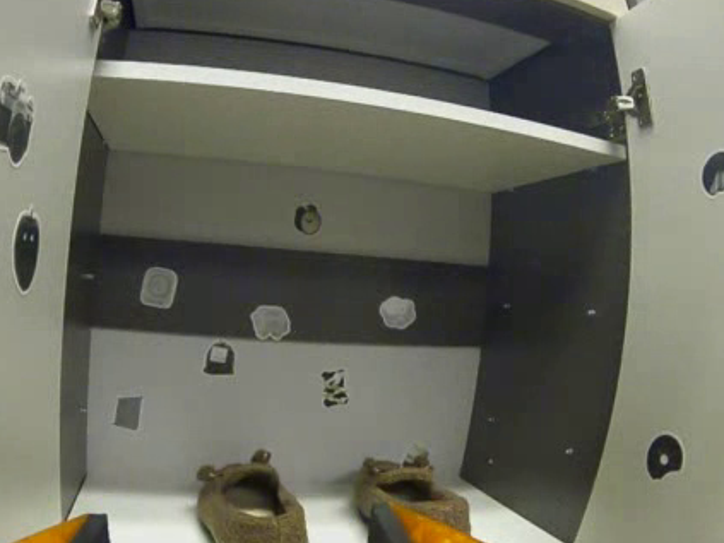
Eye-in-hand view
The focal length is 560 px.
Camera-to-spot at (651, 238) range (metres)? Answer in a sentence.
Seen from the camera, the spot at (651, 238) lies at a depth of 0.47 m.

What is the distance between the camera and the spot at (640, 430) (metres)? Answer in a sentence.
Looking through the camera, the spot at (640, 430) is about 0.44 m away.

Please verify whether the lens is less than 0.93 m from the spot at (635, 93).
Yes

Distance of the spot at (129, 367) from the lens (metres)? Answer in a sentence.
Seen from the camera, the spot at (129, 367) lies at a depth of 0.58 m.

distance camera the spot at (307, 458)
Give it in metres. Answer in a sentence.
The camera is separated from the spot at (307, 458) by 0.67 m.

Tell me how far into the scene the spot at (231, 283) sits, measured from the camera. Give it in metres. Answer in a sentence.
The distance from the camera to the spot at (231, 283) comes out to 0.63 m.

